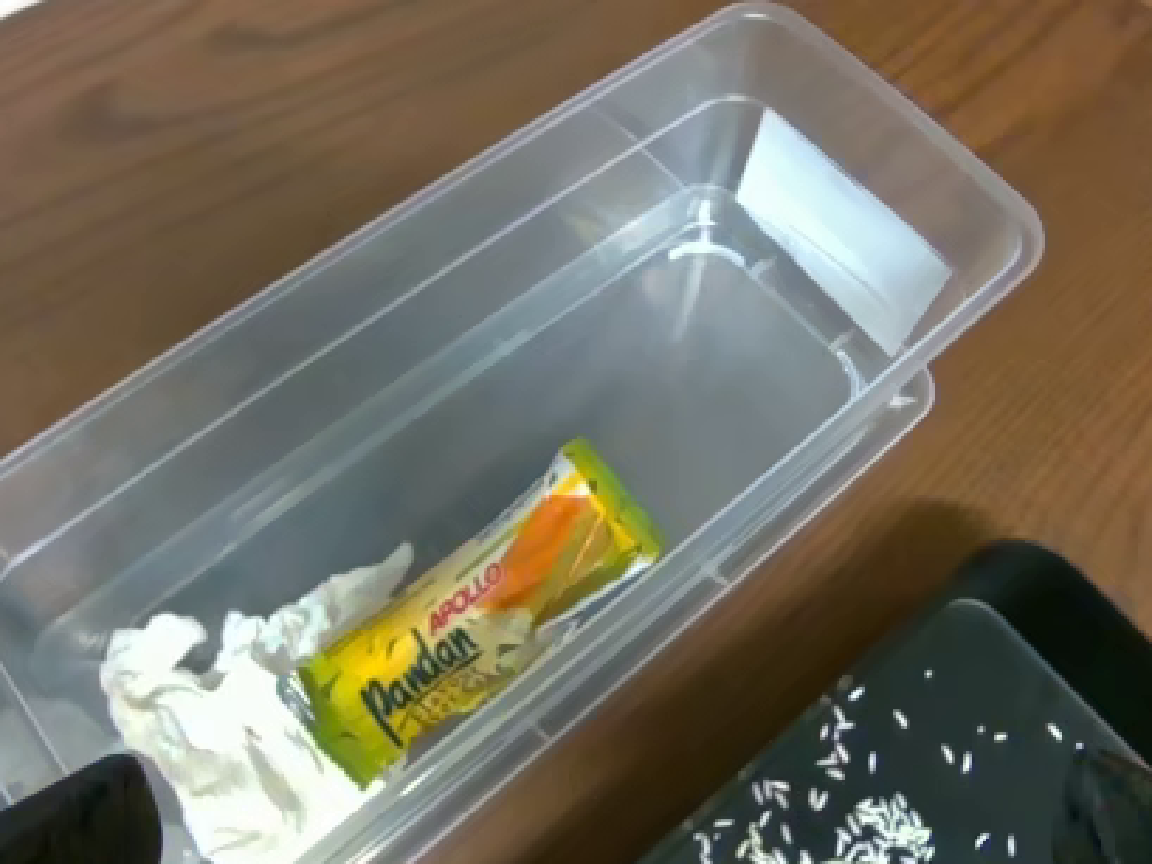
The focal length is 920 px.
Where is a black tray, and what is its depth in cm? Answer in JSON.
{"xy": [1021, 665], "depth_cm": 32.4}
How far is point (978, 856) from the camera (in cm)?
29.9
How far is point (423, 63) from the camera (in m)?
0.427
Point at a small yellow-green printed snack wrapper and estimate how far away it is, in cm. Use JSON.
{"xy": [437, 651], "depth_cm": 30.2}
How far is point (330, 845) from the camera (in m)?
0.212
